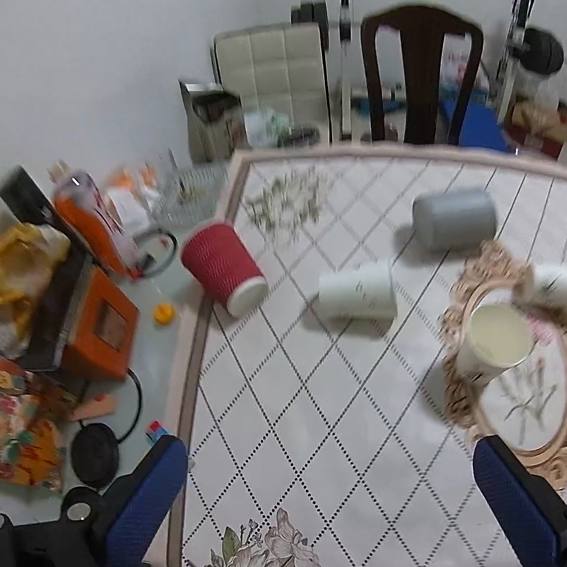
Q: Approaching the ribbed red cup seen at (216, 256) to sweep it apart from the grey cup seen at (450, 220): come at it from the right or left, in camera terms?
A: right
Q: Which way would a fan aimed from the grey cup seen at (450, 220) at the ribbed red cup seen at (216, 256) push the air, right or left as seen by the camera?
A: left
